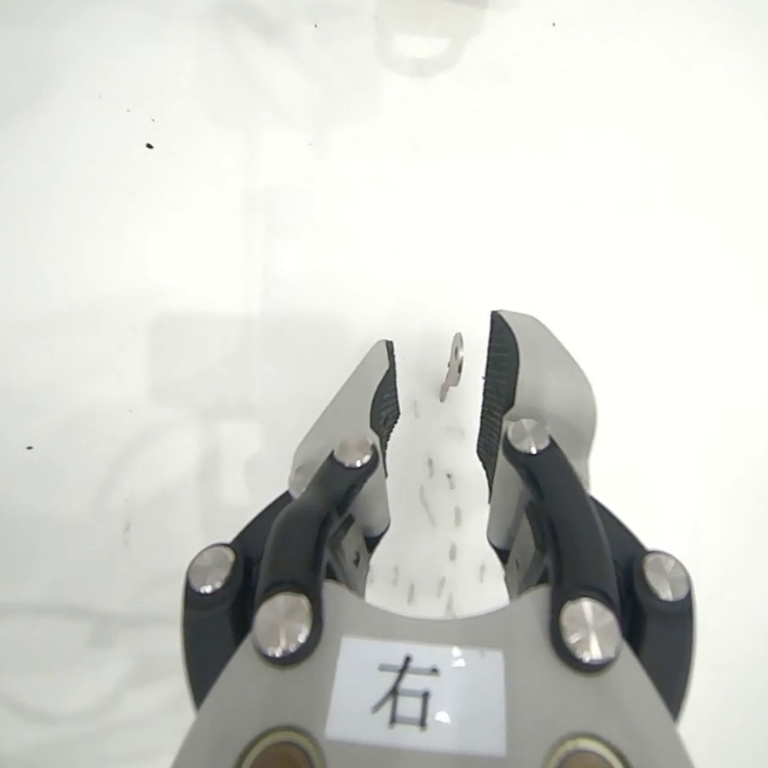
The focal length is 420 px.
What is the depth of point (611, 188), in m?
0.182
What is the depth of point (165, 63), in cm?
15.0
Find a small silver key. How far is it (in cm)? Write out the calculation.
Pixel: (455, 367)
Opposite edges: (447, 394), (462, 336)
Span in the image = sqrt((462 - 447)^2 + (394 - 336)^2) = 60 px
Actual span ≈ 2.4 cm
Depth = focal length * actual span / span in the image = 420 * 2.4 / 60 = 16.8 cm
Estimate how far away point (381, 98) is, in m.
0.164
